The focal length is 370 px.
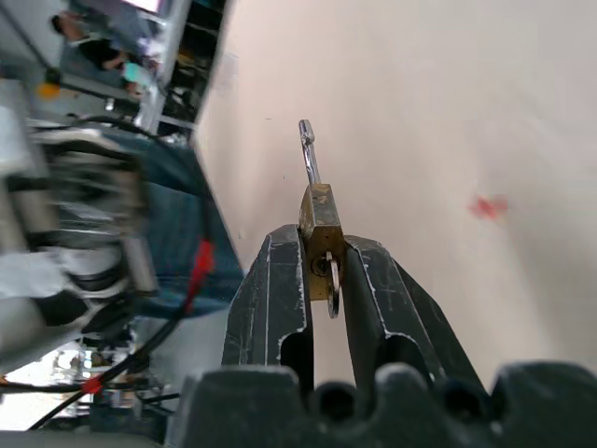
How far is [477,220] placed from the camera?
139 mm

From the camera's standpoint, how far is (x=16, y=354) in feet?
1.073

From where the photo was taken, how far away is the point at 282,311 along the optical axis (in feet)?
0.209

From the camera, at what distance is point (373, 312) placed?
66mm

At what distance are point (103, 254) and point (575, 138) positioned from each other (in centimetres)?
30.5

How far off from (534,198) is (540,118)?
2.8cm

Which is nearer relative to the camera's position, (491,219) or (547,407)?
(547,407)

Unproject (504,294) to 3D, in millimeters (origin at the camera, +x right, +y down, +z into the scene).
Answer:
(72, 24, 126)

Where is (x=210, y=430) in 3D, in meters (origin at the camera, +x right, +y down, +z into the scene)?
(-0.012, 0.029, 0.051)

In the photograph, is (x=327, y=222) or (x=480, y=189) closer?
(x=327, y=222)

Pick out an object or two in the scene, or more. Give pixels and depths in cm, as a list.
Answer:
- brass padlock [318,231]: 8.8 cm
- key [333,279]: 8.8 cm

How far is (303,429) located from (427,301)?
33mm

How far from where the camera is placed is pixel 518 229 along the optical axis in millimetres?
125

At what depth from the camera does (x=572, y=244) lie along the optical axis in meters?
0.111

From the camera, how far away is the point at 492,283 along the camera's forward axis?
0.426 feet

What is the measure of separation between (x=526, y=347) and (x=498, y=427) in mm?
81

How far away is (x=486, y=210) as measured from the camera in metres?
0.137

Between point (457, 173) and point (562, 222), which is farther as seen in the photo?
point (457, 173)
